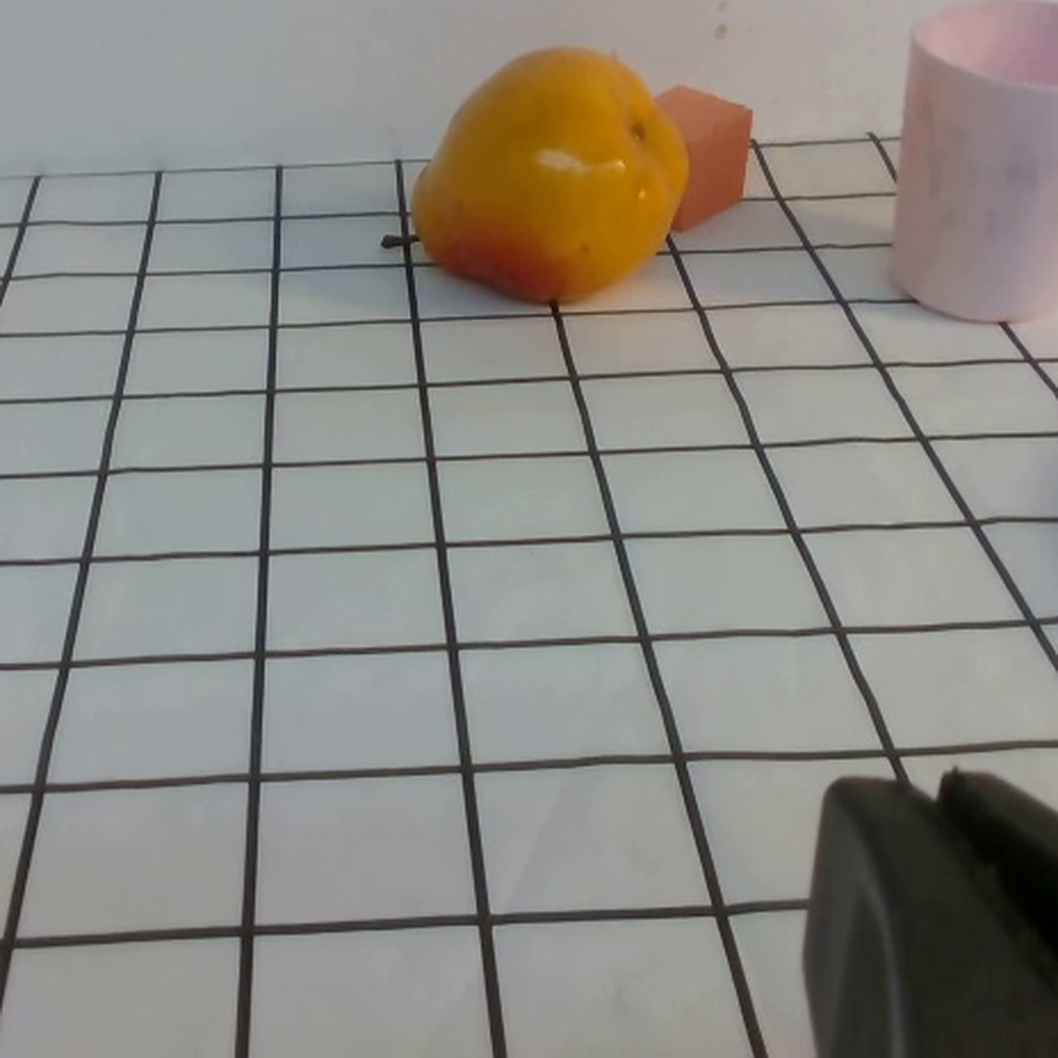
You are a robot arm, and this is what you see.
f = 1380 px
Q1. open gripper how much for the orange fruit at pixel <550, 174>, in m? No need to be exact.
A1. Probably around 0.08 metres.

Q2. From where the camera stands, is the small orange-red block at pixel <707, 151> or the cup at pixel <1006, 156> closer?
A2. The cup is closest.

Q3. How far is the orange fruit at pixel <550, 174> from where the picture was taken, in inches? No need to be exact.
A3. Around 17 inches.

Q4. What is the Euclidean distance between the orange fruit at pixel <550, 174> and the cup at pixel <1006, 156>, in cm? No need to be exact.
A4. It comes to 14 centimetres.

